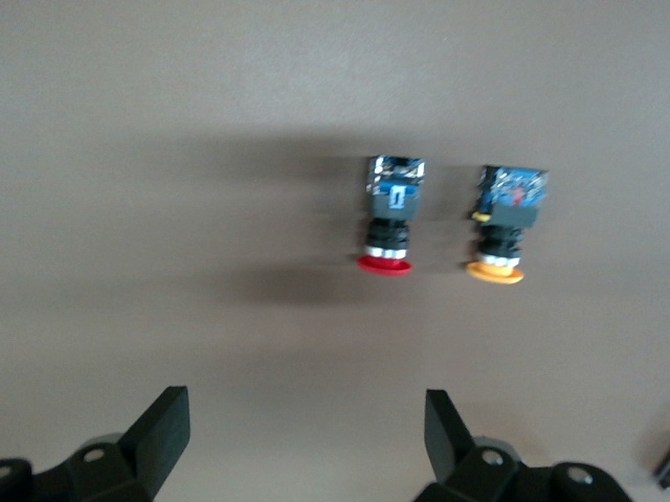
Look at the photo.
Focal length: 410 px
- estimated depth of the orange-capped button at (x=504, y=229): 27.9 cm
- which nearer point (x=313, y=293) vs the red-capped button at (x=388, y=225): the red-capped button at (x=388, y=225)
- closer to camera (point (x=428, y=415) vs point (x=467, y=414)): point (x=428, y=415)
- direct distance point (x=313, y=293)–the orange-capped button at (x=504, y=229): 14.6 cm
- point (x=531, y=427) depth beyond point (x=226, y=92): 9.9 cm
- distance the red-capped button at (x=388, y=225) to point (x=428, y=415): 14.9 cm
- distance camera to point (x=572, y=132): 28.4 cm
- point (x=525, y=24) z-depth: 26.1 cm
